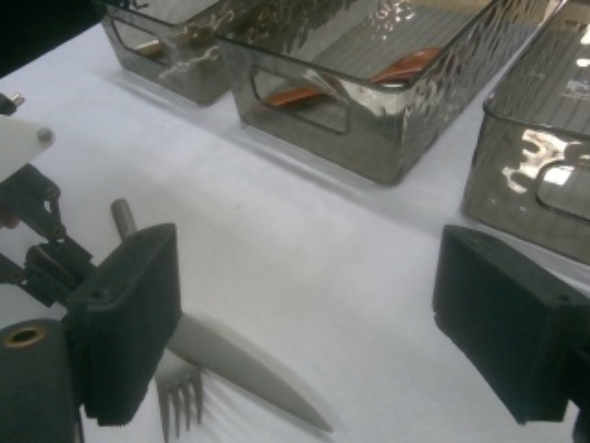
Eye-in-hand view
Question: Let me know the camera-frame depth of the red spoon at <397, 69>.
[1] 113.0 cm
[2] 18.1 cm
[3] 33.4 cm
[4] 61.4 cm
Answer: [3]

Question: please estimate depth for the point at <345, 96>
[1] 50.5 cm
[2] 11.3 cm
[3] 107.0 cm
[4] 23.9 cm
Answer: [4]

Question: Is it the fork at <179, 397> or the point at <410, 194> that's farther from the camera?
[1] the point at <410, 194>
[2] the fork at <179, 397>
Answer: [1]

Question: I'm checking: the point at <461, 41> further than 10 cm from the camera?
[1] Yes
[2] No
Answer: [1]

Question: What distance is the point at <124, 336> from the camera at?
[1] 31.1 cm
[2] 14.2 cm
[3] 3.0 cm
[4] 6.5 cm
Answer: [4]

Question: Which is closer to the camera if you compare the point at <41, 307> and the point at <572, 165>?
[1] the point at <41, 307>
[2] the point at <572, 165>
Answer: [2]

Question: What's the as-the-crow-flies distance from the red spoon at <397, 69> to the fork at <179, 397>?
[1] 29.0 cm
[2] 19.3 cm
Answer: [1]

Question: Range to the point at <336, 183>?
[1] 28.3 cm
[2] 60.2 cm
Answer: [1]

